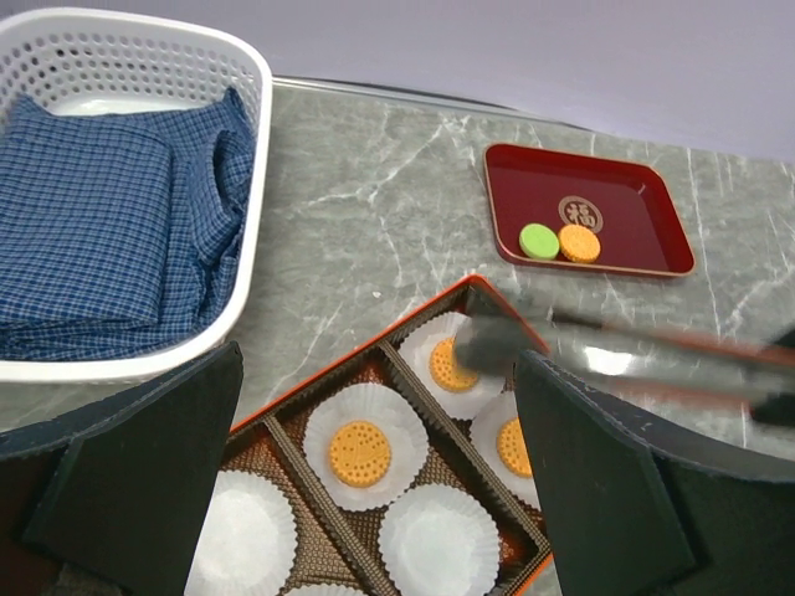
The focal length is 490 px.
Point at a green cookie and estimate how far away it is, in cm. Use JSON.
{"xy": [538, 241], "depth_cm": 51.8}
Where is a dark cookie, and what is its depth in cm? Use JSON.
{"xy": [478, 342], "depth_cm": 27.2}
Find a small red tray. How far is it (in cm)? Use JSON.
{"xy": [646, 205], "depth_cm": 59.6}
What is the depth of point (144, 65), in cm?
48.3
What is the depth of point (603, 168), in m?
0.60
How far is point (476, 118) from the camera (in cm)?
61.4
